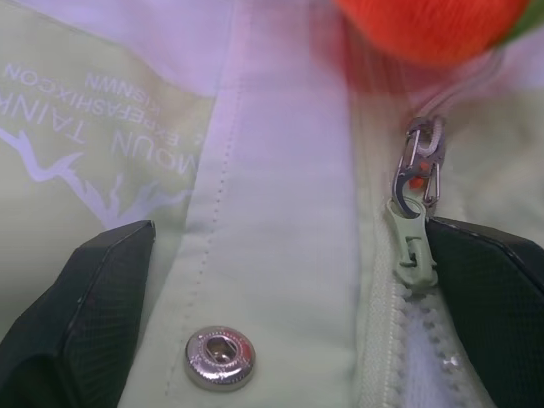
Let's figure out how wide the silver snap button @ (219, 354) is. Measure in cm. 1.4
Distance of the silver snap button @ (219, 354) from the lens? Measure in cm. 8.2
